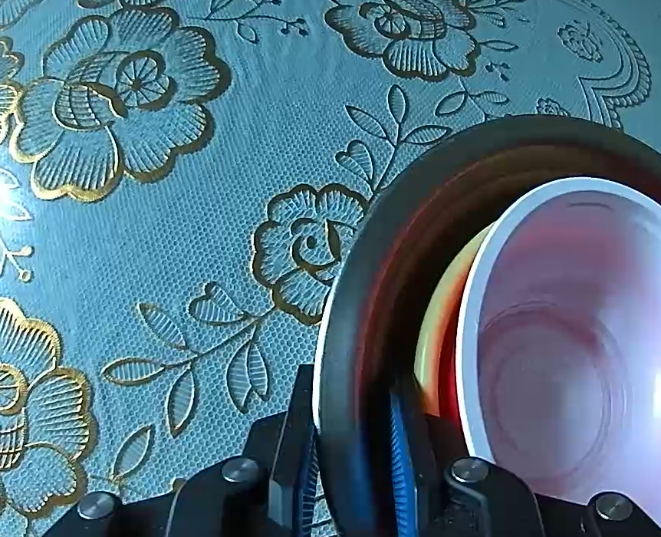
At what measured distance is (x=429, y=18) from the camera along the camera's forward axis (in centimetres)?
22.4

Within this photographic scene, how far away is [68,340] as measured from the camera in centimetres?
14.9

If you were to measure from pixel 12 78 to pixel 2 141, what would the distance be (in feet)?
0.13

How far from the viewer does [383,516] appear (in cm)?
9.5

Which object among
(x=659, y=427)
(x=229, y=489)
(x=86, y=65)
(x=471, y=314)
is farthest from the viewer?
(x=86, y=65)

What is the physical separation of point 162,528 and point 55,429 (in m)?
0.09

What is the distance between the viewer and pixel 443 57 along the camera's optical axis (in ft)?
0.70

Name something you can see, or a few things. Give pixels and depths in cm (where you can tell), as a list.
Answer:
- metal bowl (512, 138): 12.8 cm
- white bowl (604, 349): 15.0 cm
- gold-flowered lace mat (129, 88)

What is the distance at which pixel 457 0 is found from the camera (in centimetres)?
23.4

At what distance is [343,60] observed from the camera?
0.20 metres

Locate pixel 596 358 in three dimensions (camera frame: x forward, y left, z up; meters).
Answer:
(0.150, -0.096, -0.034)

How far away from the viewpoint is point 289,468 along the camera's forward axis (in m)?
0.09

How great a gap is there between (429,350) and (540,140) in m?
0.07

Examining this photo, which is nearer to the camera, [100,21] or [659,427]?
[659,427]

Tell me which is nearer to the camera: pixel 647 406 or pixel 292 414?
pixel 292 414

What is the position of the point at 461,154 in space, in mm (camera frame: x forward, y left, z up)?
(125, -36, 31)

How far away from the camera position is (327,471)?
0.327ft

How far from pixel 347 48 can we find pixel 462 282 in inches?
5.71
